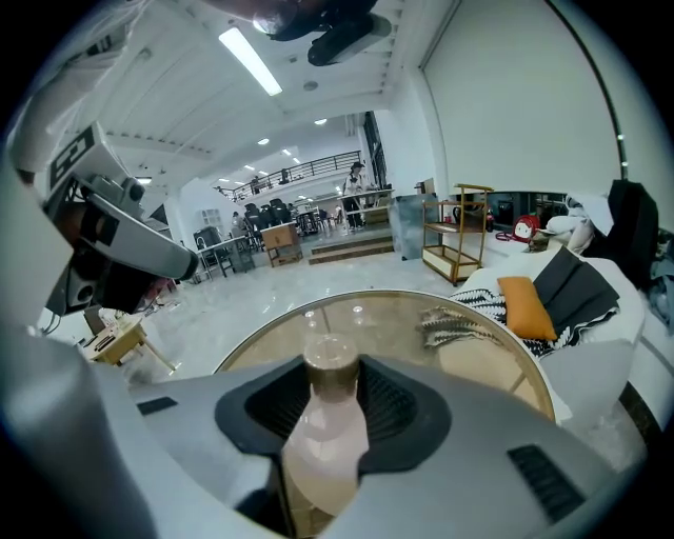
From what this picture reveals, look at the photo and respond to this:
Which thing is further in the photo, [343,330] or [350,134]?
[350,134]

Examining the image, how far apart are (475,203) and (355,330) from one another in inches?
51.12

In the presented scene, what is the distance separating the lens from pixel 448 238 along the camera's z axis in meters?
1.565

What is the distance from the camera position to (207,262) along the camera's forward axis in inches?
133.24

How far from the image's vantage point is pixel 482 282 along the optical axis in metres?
0.658

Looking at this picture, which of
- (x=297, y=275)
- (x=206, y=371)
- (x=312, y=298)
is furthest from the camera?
(x=297, y=275)

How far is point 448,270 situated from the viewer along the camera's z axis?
119.1cm

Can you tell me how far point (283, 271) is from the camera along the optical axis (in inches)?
101.03

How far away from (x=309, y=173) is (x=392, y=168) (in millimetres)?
2480

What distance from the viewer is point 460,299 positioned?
2.257 ft

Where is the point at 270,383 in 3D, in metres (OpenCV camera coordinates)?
(-0.033, 0.054, 0.067)

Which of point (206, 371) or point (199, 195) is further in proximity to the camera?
point (199, 195)

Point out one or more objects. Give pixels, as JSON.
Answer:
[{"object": "container", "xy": [324, 421]}]

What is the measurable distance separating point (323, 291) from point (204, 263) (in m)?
3.413

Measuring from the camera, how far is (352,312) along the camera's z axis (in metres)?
0.457

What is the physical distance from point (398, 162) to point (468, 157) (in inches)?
64.47

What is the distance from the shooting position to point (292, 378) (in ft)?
0.272

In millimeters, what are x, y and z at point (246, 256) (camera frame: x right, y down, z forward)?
(-1961, -402, 3176)
